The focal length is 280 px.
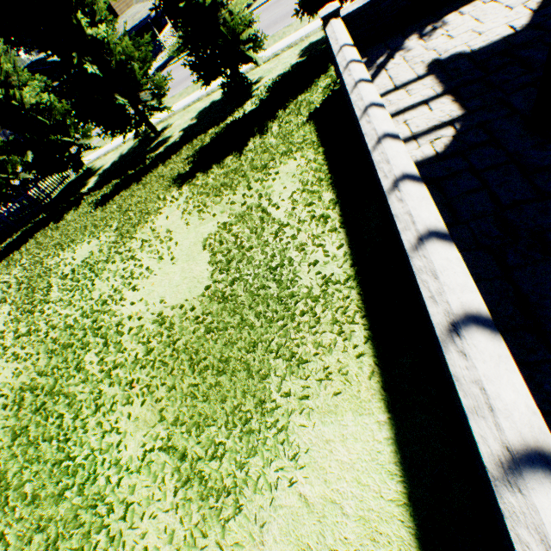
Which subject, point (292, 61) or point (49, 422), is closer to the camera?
point (49, 422)

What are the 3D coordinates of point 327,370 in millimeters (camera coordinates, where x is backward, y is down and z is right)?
(-3041, 1050, 575)

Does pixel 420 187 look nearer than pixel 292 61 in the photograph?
Yes

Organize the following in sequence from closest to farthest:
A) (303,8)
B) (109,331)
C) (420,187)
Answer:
(420,187) < (109,331) < (303,8)

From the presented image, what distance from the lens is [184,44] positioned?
467 inches

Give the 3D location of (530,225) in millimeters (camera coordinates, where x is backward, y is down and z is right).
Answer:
(-2846, -520, 2637)

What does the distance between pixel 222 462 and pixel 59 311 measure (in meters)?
6.06

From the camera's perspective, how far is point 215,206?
6.46m

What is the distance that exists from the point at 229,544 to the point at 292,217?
422 cm

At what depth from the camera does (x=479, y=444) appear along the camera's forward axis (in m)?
1.59

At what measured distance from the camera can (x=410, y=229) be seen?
250 centimetres

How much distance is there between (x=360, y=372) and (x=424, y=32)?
710 centimetres

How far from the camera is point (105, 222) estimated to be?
9141 millimetres

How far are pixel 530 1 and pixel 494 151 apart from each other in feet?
12.5

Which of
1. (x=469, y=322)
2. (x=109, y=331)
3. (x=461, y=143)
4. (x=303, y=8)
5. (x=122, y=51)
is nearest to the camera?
(x=469, y=322)

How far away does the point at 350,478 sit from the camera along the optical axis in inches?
96.2

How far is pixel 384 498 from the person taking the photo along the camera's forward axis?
7.47 feet

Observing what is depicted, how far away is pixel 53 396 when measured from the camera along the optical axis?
484 cm

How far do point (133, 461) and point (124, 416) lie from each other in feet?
2.20

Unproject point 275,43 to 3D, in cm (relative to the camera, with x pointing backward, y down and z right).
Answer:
(-1430, -1204, 2)

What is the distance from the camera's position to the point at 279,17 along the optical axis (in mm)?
17031

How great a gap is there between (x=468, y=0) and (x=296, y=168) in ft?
16.2
